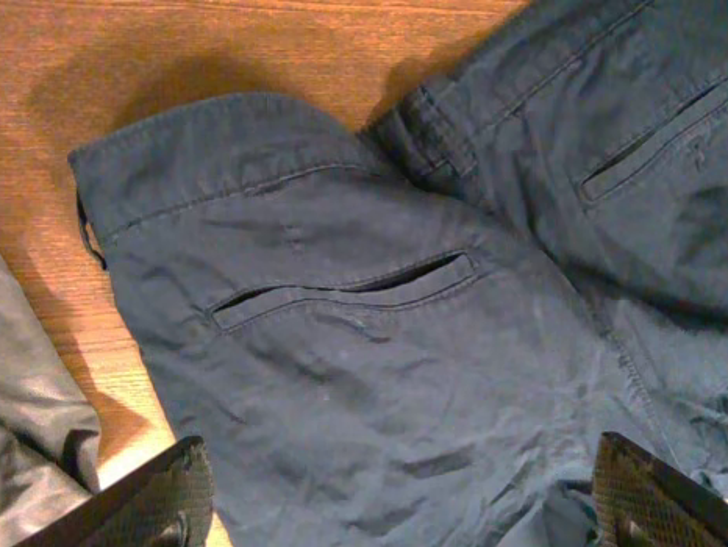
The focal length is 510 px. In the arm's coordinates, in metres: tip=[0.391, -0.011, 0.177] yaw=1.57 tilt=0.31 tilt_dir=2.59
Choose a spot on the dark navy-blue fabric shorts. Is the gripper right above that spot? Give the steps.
Dark navy-blue fabric shorts: pixel (535, 268)
Where the gripper would land: (353, 297)
Gap right in the picture: about 0.083 m
Gap up in the picture: about 0.013 m
Picture right, in the arm's axes = (cos(yaw), sin(yaw)) = (cos(1.57), sin(1.57)) = (0.001, 1.000)
Picture up, in the arm's axes = (-sin(yaw), cos(yaw)) = (-1.000, 0.001)
Move = gap right * picture right + gap up * picture up = 0.083 * (0.001, 1.000) + 0.013 * (-1.000, 0.001) = (-0.013, 0.083) m
Goal = tip + move = (0.391, -0.011) + (-0.013, 0.083) = (0.378, 0.072) m
Length of the move = sqrt((-0.013)^2 + 0.083^2) = 0.084 m
Lined up (within 0.02 m)? 0.084 >= 0.02, so no
